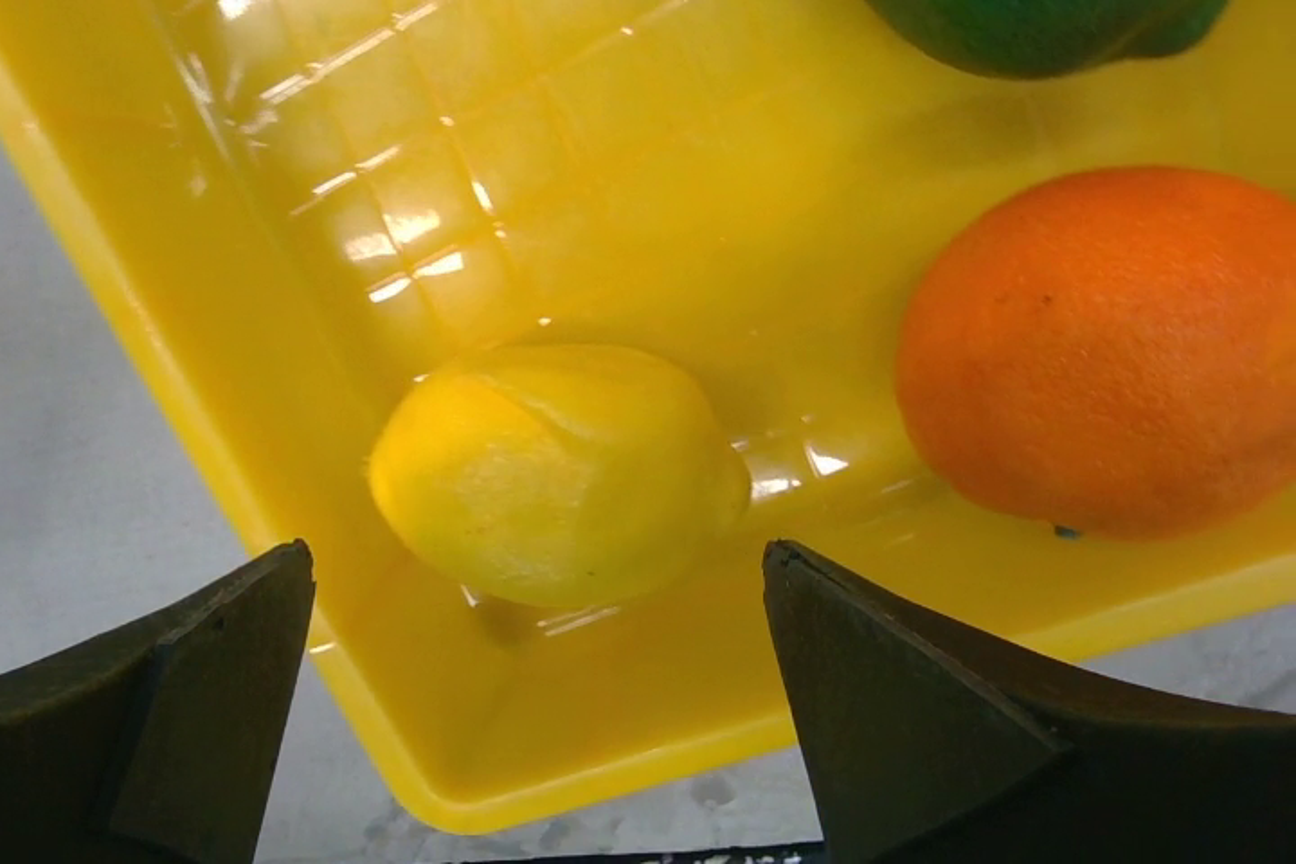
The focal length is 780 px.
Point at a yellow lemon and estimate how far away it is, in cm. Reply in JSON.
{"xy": [562, 481], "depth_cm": 16.2}
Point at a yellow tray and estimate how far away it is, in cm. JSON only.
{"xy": [360, 188], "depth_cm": 20.6}
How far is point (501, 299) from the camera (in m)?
0.211
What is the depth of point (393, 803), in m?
0.272
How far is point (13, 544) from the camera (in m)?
0.262
